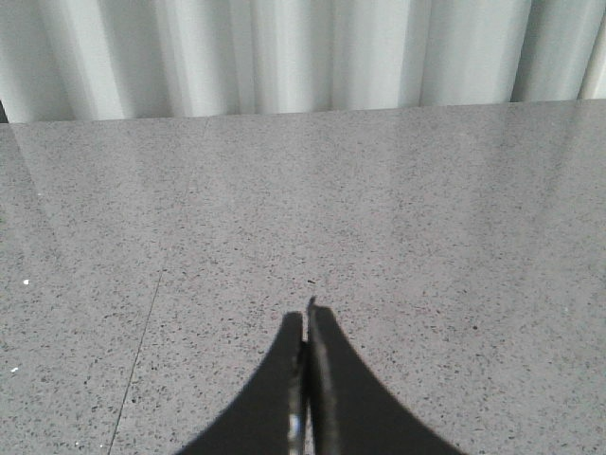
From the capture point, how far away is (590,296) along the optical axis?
14.18 inches

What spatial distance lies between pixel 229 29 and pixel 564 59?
47.1cm

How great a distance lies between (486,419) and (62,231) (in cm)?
38.7

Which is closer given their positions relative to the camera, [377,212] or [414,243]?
[414,243]

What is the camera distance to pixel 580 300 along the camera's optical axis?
35.6 centimetres

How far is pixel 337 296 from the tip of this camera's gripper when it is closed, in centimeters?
25.1

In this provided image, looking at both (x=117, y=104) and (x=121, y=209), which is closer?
(x=121, y=209)

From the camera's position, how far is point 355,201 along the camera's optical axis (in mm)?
475

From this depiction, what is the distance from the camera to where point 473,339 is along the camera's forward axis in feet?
1.072

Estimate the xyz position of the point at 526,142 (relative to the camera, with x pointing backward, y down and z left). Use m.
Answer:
(-0.577, -0.091, -0.279)

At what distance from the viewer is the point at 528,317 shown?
0.343m

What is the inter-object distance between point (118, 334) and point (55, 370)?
0.044 metres

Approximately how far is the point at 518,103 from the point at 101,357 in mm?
633

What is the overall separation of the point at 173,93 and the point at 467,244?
471 mm

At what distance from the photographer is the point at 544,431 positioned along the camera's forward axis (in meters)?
0.271

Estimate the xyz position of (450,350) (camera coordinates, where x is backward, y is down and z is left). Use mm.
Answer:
(-320, 91, -103)

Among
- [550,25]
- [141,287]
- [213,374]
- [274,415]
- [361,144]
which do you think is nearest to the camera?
[274,415]

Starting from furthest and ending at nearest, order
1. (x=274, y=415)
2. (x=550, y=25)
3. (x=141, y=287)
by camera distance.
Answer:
1. (x=550, y=25)
2. (x=141, y=287)
3. (x=274, y=415)

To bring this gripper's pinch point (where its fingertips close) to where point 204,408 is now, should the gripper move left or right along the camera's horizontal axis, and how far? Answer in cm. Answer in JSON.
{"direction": "left", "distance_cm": 6.2}

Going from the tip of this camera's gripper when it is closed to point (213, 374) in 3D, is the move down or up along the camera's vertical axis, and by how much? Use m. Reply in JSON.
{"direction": "down", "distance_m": 0.072}

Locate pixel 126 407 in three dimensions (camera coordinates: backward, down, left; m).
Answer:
(-0.290, 0.117, 0.107)

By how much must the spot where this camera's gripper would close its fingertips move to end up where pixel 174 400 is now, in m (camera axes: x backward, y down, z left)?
(-0.176, 0.083, 0.081)

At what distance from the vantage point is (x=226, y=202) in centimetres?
48.0

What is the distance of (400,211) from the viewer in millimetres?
459

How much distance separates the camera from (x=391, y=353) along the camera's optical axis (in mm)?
319

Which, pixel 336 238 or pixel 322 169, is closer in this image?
pixel 336 238

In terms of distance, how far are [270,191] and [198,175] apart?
0.296 ft
